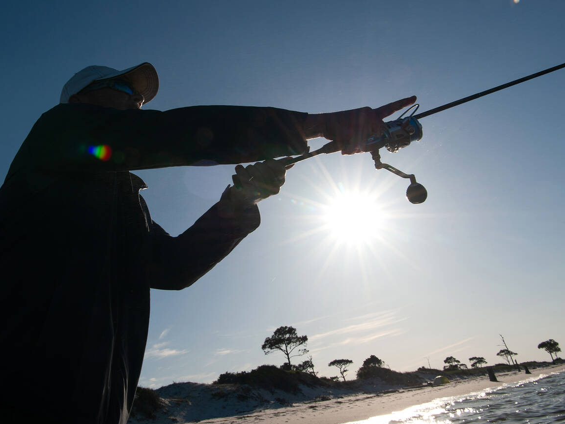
[INFO] further back: the long-sleeve shirt or the baseball cap: The baseball cap.
[INFO] lens-to-sunglasses distance: 115.3 centimetres.
[INFO] the point at <7, 246> depth: 82.4 centimetres.
[INFO] camera range to the point at <70, 231>: 85.9 centimetres.
[INFO] the point at <41, 257> range from camera: 81.8 centimetres.
